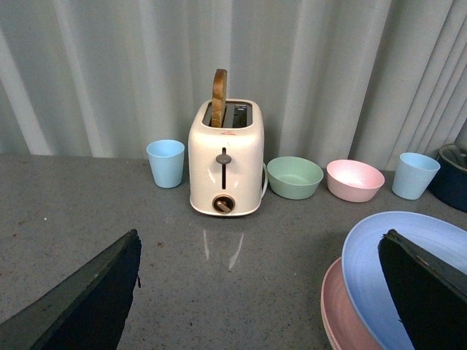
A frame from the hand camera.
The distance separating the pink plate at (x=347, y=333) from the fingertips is 333 millimeters.
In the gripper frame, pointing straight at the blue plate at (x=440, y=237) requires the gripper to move down.
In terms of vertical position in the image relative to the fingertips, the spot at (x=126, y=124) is further up.
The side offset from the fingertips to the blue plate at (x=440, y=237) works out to 273 millimeters to the right.
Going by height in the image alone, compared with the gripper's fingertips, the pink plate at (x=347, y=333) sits lower.
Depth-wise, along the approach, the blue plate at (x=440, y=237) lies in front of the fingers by 222 millimeters.
